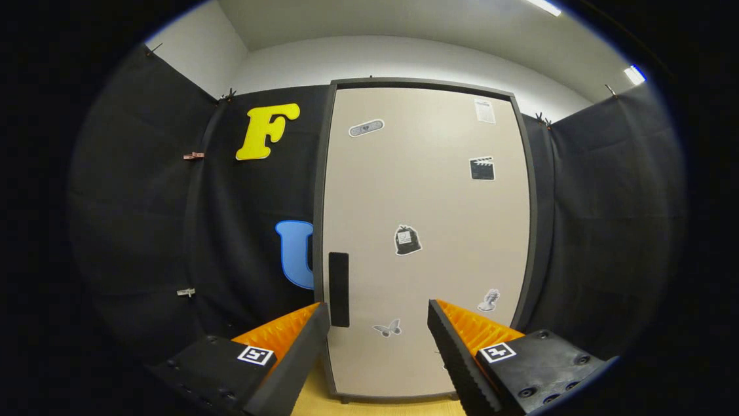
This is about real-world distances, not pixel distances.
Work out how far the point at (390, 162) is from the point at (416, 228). Best guess: 0.126m.
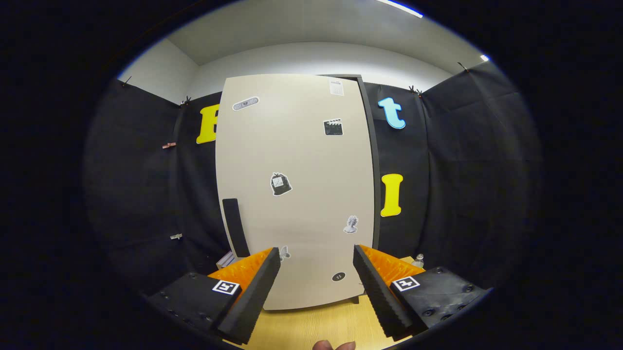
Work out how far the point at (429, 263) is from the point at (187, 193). Best guess: 1.826m.
